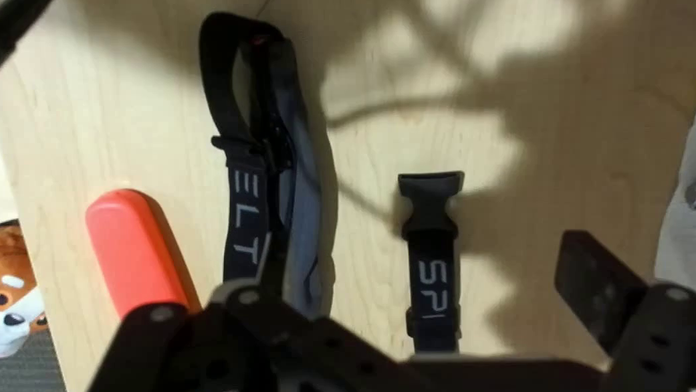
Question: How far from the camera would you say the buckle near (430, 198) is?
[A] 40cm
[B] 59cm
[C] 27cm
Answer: C

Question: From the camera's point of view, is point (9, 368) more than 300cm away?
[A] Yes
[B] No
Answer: B

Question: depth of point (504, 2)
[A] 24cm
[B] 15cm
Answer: A

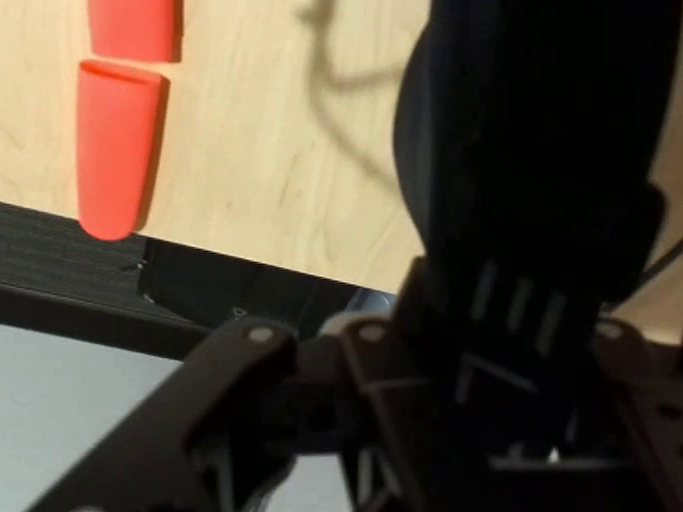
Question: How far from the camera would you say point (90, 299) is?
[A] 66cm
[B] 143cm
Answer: B

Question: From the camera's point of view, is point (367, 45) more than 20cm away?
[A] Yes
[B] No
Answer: A

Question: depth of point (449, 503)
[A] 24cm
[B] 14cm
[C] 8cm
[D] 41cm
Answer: C

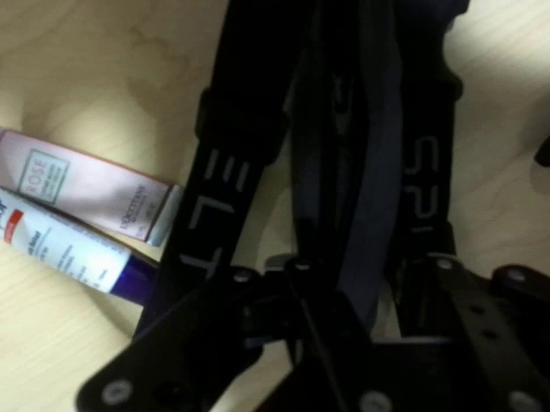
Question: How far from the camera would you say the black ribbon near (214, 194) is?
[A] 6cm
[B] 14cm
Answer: B

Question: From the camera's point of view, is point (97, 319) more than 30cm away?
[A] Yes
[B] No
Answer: B

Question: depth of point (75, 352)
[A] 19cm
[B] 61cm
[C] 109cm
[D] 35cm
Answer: A

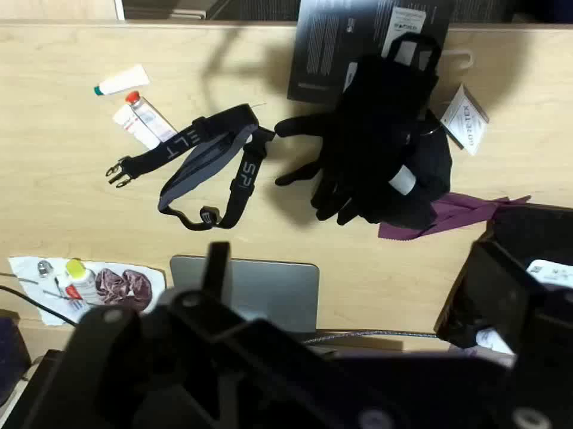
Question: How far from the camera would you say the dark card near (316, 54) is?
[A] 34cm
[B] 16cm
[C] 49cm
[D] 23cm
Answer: C

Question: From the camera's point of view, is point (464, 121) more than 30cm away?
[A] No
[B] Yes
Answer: B

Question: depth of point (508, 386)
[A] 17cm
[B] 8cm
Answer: B

